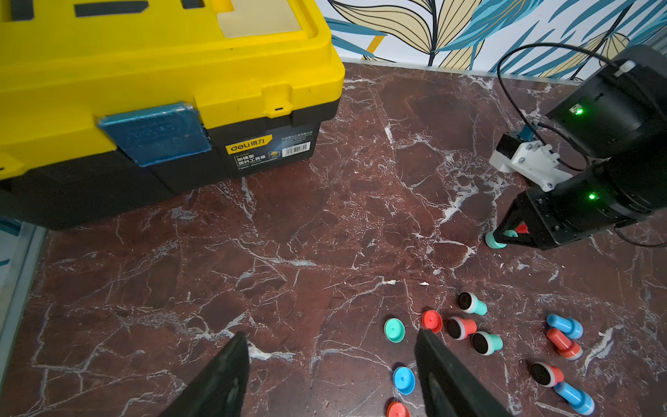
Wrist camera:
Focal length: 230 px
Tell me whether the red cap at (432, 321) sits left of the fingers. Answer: nope
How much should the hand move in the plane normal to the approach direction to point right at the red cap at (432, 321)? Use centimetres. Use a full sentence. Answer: The in-plane displacement from the gripper axis to the red cap at (432, 321) amounts to 13.7 centimetres right and 18.8 centimetres down.
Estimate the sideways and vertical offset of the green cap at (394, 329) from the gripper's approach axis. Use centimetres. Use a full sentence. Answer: To line the gripper up with the green cap at (394, 329) in its own frame, it should move 8.1 centimetres right and 18.5 centimetres down.
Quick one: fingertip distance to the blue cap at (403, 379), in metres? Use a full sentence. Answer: The blue cap at (403, 379) sits 0.260 metres from the gripper's fingertips.
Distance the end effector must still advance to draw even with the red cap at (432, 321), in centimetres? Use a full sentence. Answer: The forward offset of the red cap at (432, 321) from the gripper's fingertips along the approach axis is 15.9 centimetres.
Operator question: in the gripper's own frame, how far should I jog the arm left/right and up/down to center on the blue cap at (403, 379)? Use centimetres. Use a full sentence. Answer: To line the gripper up with the blue cap at (403, 379) in its own frame, it should move 8.7 centimetres right and 22.1 centimetres down.
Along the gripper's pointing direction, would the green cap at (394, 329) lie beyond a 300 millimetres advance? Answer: nope
